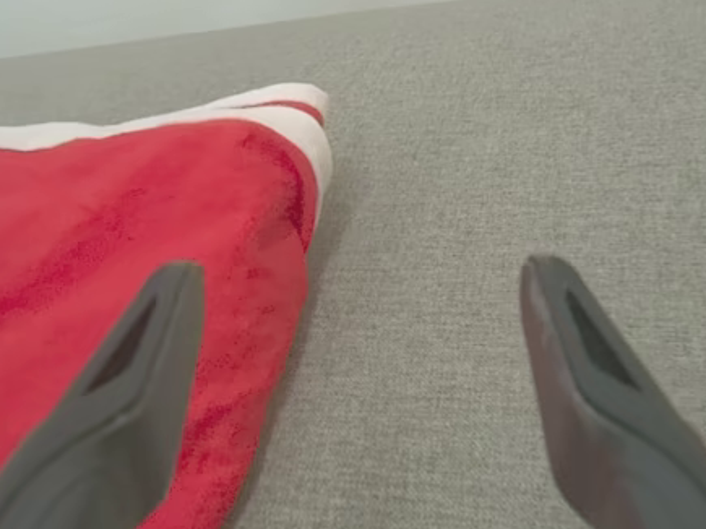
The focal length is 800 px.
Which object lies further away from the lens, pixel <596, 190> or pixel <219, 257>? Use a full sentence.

Comparing how far pixel <596, 190> and pixel <219, 257> are from the camera, the farther is pixel <596, 190>.

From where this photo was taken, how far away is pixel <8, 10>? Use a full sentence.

In camera coordinates, pixel <8, 10> has a depth of 68.1 centimetres.

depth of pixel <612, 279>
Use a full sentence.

In this image, the depth of pixel <612, 279> is roughly 20.9 centimetres.

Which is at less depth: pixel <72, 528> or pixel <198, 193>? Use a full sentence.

Looking at pixel <72, 528> and pixel <198, 193>, the camera sits closer to pixel <72, 528>.

